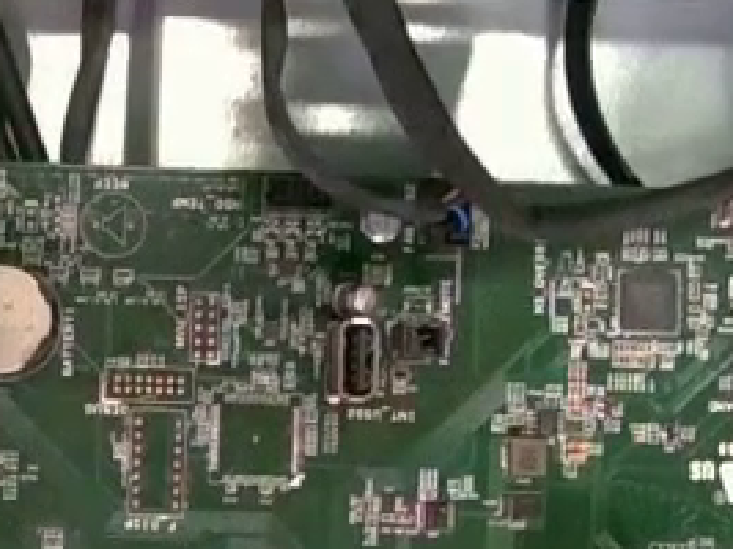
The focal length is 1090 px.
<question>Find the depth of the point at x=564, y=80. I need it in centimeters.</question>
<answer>Approximately 23.6 cm.</answer>
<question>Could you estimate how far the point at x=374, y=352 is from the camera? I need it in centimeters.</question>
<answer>It's about 19.6 cm away.</answer>
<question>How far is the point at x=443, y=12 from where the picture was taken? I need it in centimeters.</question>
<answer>Close to 23.4 cm.</answer>
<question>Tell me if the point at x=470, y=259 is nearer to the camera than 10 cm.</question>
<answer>nope</answer>
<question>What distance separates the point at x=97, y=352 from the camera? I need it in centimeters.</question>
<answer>I'd estimate 20.0 cm.</answer>
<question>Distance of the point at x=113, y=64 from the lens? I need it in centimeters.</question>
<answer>Estimated at 22.2 cm.</answer>
